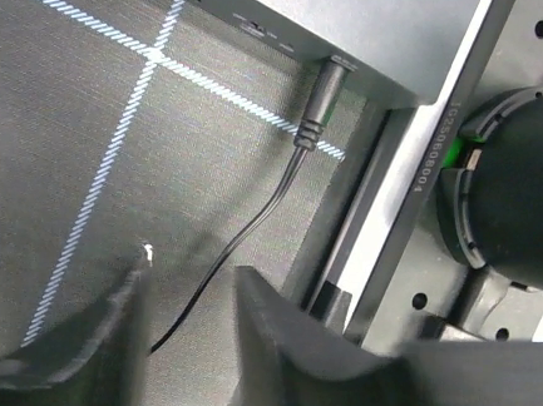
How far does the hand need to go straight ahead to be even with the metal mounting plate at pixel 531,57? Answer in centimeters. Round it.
about 6 cm
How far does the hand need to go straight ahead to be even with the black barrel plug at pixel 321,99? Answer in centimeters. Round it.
about 3 cm
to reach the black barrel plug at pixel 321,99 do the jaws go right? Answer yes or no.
yes
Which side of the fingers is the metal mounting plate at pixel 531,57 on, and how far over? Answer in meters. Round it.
right: 0.11 m
